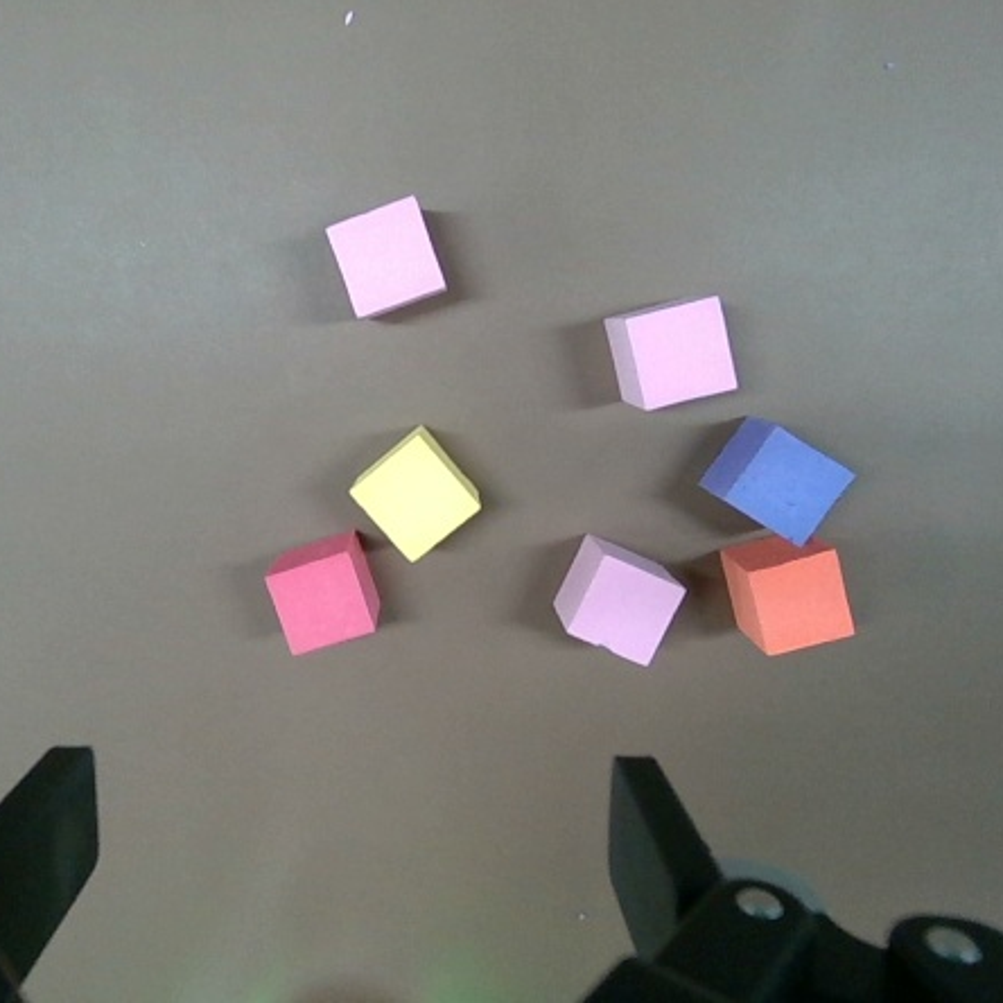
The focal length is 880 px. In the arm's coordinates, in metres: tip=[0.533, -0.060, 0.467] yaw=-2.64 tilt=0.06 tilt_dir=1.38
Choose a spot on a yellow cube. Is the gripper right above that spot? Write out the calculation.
Yellow cube: pixel (414, 493)
Spot straight below the gripper: (416, 482)
Gap right in the picture ≈ -0.001 m
Gap up in the picture ≈ -0.008 m
Picture right, in the arm's axes = (cos(yaw), sin(yaw)) = (cos(-2.64), sin(-2.64)) = (-0.877, -0.481)
Picture up, in the arm's axes = (-sin(yaw), cos(yaw)) = (0.481, -0.877)
Move = gap right * picture right + gap up * picture up = -0.001 * (-0.877, -0.481) + (-0.008) * (0.481, -0.877) = (-0.003, 0.007) m
Goal = tip + move = (0.533, -0.060) + (-0.003, 0.007) = (0.530, -0.053) m
Length of the move = sqrt((-0.003)^2 + 0.007^2) = 0.008 m
Lined up (within 0.02 m)? 0.008 < 0.02, so yes
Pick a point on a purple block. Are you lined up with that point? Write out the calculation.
Purple block: pixel (620, 597)
Spot straight below the gripper: (416, 482)
Gap right in the picture ≈ 0.133 m
Gap up in the picture ≈ -0.080 m
Picture right, in the arm's axes = (cos(yaw), sin(yaw)) = (cos(-2.64), sin(-2.64)) = (-0.877, -0.481)
Picture up, in the arm's axes = (-sin(yaw), cos(yaw)) = (0.481, -0.877)
Move = gap right * picture right + gap up * picture up = 0.133 * (-0.877, -0.481) + (-0.080) * (0.481, -0.877) = (-0.155, 0.006) m
Goal = tip + move = (0.533, -0.060) + (-0.155, 0.006) = (0.378, -0.054) m
Length of the move = sqrt((-0.155)^2 + 0.006^2) = 0.155 m
Lined up (within 0.02 m)? 0.155 >= 0.02, so no
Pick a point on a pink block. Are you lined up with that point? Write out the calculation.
Pink block: pixel (385, 247)
Spot straight below the gripper: (416, 482)
Gap right in the picture ≈ -0.016 m
Gap up in the picture ≈ 0.150 m
Picture right, in the arm's axes = (cos(yaw), sin(yaw)) = (cos(-2.64), sin(-2.64)) = (-0.877, -0.481)
Picture up, in the arm's axes = (-sin(yaw), cos(yaw)) = (0.481, -0.877)
Move = gap right * picture right + gap up * picture up = -0.016 * (-0.877, -0.481) + 0.150 * (0.481, -0.877) = (0.086, -0.124) m
Goal = tip + move = (0.533, -0.060) + (0.086, -0.124) = (0.619, -0.184) m
Length of the move = sqrt(0.086^2 + (-0.124)^2) = 0.151 m
Lined up (within 0.02 m)? 0.151 >= 0.02, so no
